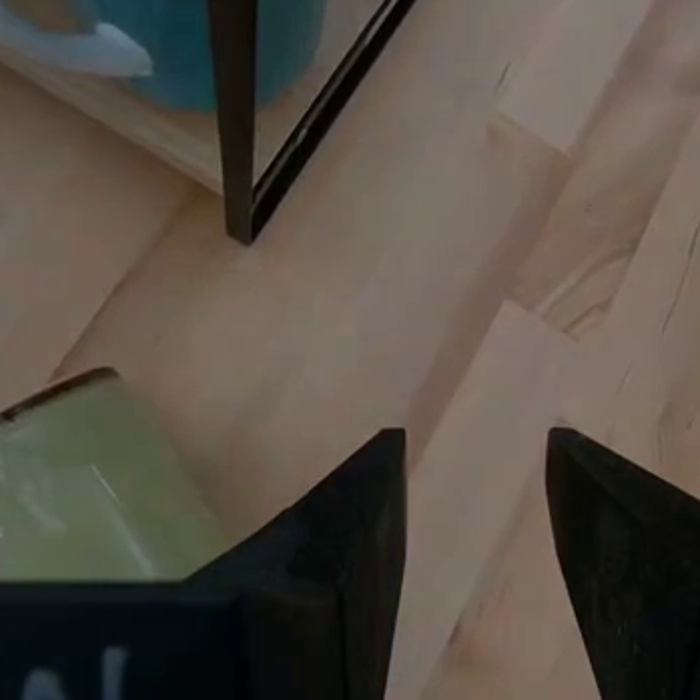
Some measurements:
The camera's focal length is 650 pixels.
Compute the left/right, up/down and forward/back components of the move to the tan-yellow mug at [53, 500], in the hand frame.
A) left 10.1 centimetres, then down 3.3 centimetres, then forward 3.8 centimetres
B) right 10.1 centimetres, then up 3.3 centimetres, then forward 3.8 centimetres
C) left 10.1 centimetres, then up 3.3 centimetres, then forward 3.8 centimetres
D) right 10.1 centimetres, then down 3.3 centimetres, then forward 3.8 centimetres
A) left 10.1 centimetres, then down 3.3 centimetres, then forward 3.8 centimetres
